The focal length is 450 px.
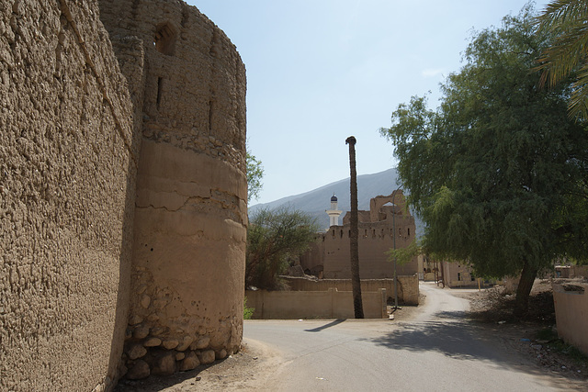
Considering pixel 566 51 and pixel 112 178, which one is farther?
pixel 566 51

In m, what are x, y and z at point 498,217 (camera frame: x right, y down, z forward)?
(6.36, 0.66, 13.98)

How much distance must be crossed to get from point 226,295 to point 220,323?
47cm

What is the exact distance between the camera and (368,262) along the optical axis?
3516 cm

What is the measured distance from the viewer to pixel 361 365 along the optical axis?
8.09 metres

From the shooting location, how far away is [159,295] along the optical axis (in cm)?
666

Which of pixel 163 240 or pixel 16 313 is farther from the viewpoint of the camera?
pixel 163 240

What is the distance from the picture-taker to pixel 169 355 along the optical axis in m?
6.62

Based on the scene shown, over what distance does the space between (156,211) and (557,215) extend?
1323cm

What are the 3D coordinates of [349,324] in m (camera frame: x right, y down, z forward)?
(1.90, 4.40, 15.38)

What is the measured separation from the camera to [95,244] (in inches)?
183

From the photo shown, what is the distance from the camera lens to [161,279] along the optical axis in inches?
263

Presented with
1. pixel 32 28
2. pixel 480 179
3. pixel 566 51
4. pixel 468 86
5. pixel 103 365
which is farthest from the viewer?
pixel 468 86

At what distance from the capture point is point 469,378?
7383 mm

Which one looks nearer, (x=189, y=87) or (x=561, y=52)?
(x=189, y=87)

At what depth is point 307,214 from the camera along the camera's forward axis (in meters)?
31.6

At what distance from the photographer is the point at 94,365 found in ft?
15.7

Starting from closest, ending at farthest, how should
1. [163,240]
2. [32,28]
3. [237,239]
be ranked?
[32,28] < [163,240] < [237,239]

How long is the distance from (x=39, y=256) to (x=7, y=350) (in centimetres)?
68

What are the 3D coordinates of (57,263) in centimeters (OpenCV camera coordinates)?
(-190, 55, 361)

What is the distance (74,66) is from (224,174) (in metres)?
4.16

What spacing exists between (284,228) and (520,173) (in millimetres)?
15538

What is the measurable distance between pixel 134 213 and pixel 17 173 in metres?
3.71
